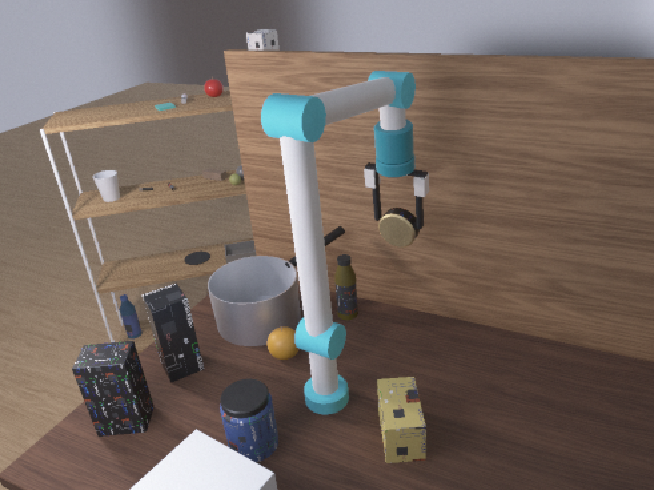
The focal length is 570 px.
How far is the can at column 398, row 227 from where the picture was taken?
Around 1196 mm.

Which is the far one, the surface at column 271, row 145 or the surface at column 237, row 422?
The surface at column 271, row 145.

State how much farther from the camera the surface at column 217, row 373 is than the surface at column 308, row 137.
Around 386 mm.

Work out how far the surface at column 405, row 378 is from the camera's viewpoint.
Around 1004 mm.

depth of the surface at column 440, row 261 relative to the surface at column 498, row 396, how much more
Around 301 mm.

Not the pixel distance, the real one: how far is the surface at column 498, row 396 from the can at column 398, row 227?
Around 389 mm.

